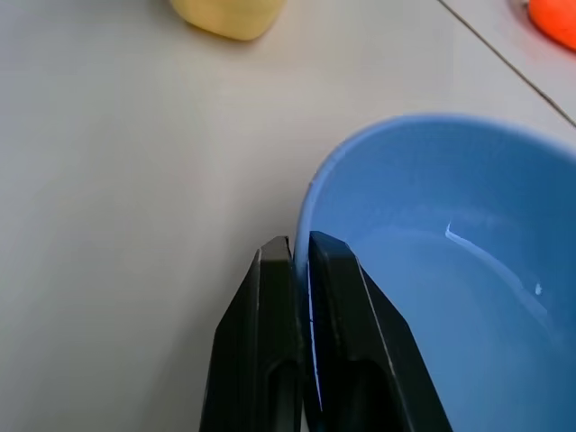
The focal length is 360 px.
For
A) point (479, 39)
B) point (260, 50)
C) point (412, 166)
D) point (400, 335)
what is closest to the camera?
point (400, 335)

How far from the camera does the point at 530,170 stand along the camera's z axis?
0.13m

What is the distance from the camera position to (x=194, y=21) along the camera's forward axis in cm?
17.7

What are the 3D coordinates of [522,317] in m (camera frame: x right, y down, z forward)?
(0.092, 0.040, 0.139)

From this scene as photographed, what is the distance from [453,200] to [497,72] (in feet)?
0.60

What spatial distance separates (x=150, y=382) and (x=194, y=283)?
0.114 ft

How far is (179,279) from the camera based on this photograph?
0.13 metres

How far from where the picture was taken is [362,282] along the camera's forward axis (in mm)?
71

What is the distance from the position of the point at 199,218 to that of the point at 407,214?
83mm

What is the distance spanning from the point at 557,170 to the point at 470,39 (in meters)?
0.21

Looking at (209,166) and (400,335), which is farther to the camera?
(209,166)

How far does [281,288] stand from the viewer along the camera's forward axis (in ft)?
0.22

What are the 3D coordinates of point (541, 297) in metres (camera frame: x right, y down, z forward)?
(0.100, 0.032, 0.140)

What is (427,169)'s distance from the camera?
0.415 feet

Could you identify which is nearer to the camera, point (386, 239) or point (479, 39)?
point (386, 239)

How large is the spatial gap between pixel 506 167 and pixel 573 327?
0.07 m

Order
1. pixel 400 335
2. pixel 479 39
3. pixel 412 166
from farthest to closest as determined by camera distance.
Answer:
pixel 479 39
pixel 412 166
pixel 400 335

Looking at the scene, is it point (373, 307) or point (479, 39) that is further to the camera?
point (479, 39)

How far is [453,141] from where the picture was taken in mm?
119

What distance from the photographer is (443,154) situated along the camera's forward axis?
0.12 meters

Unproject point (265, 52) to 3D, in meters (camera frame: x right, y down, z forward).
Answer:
(-0.013, -0.093, 0.201)

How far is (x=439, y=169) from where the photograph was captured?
0.13 metres

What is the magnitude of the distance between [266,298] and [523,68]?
0.31 meters
